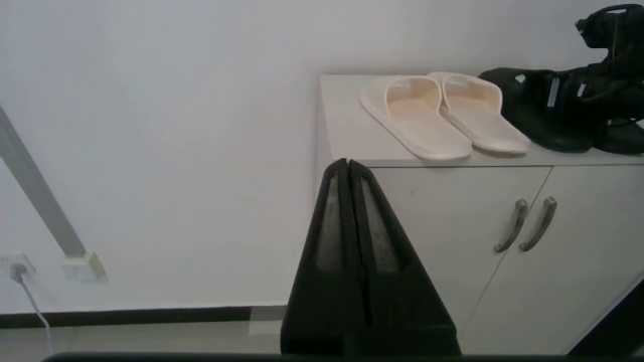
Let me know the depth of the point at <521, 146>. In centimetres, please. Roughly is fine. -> Around 31 cm.
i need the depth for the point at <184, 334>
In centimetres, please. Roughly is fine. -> Its depth is about 81 cm.
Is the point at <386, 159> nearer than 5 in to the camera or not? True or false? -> False.
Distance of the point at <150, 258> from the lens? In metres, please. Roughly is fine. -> Roughly 0.70 m from the viewpoint.
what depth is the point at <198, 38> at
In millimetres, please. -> 465 mm from the camera.
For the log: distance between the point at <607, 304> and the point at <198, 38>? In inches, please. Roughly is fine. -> ~29 in
